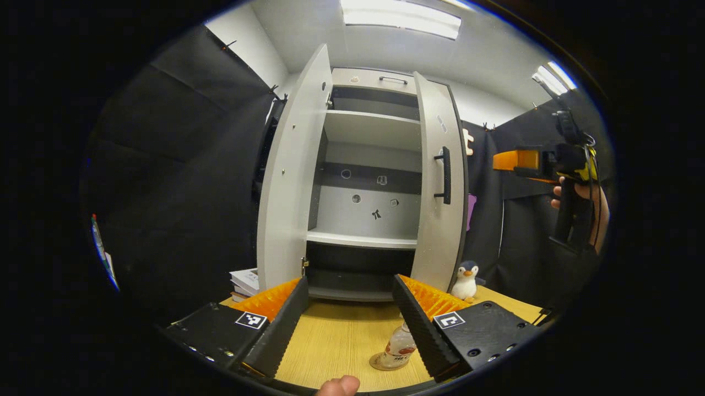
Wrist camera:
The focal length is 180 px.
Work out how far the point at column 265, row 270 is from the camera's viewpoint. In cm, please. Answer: 19.5 centimetres
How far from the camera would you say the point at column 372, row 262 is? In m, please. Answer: 0.724 metres
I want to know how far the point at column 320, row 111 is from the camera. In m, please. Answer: 0.421 metres
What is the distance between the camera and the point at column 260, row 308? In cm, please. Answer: 7.9 centimetres
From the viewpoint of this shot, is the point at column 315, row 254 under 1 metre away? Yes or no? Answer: yes
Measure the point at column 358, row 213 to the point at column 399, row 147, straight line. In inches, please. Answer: 14.7 inches
